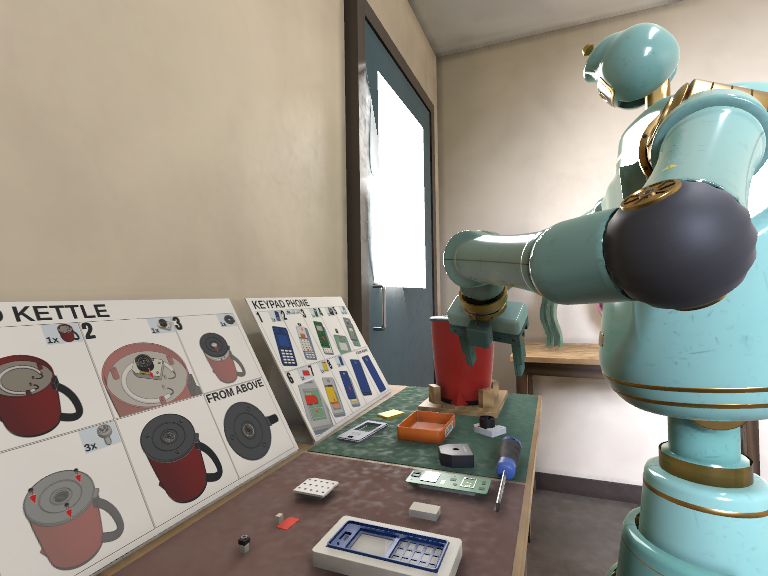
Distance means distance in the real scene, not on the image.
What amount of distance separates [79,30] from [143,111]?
5.04 inches

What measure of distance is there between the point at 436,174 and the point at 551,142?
646 millimetres

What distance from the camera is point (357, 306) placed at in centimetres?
137.1

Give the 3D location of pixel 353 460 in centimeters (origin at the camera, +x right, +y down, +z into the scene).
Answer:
(-4.9, 27.7, 67.6)

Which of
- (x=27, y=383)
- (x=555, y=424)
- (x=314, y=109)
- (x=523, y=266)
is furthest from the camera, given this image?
(x=555, y=424)

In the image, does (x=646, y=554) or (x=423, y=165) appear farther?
(x=423, y=165)

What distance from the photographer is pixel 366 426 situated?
2.783 ft

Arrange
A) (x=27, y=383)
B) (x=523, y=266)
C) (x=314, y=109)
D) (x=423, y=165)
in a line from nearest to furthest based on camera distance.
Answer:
1. (x=523, y=266)
2. (x=27, y=383)
3. (x=314, y=109)
4. (x=423, y=165)

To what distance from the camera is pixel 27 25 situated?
1.799 feet

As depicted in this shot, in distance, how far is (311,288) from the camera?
1178 millimetres

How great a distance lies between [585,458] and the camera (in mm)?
2213

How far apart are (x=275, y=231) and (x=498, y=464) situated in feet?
2.370

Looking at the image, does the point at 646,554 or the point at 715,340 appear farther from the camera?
the point at 646,554

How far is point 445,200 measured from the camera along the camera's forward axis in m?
2.510

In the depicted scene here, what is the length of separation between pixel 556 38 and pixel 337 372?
2.298 metres

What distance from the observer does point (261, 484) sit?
0.594 meters

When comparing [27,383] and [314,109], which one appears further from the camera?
[314,109]

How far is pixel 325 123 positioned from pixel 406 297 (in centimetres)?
81.1

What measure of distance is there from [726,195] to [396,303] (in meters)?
1.436

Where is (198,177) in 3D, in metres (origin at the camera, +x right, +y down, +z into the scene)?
(-0.357, -0.213, 0.809)

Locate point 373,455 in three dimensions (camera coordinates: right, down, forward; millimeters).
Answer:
(-17, 277, 695)

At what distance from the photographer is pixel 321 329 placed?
1.000 metres

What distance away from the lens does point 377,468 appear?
2.109ft
